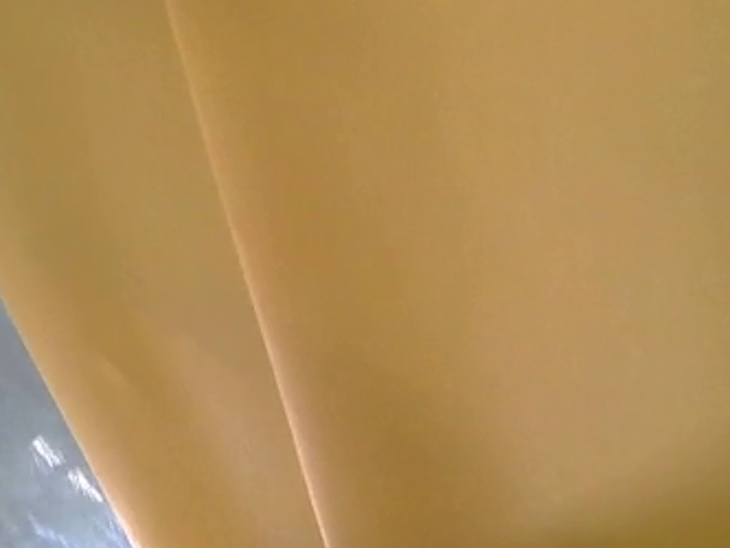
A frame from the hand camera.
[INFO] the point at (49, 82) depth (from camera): 0.083m.
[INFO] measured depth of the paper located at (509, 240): 0.055m.
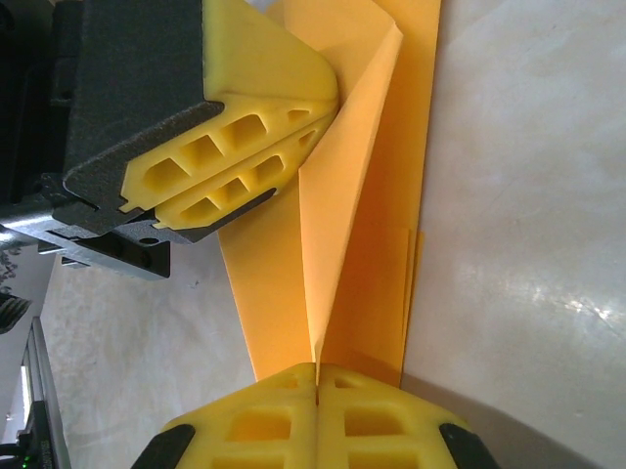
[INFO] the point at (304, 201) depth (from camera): 0.114m.
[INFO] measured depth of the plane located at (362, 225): 0.104m.
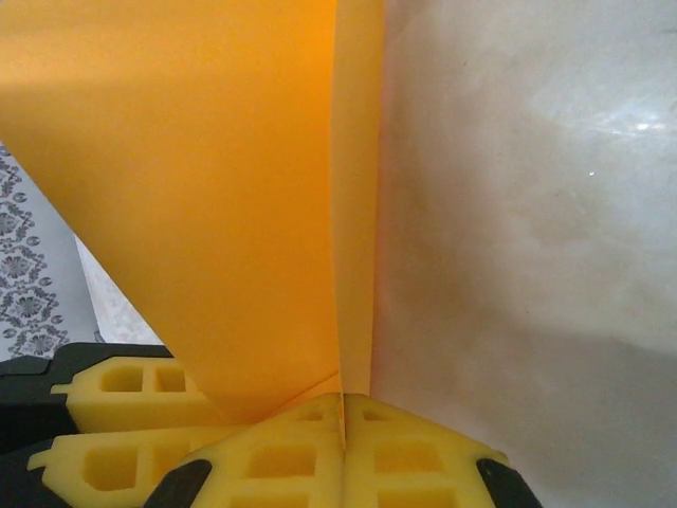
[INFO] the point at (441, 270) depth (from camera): 0.090m.
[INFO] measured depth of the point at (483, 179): 0.077m.
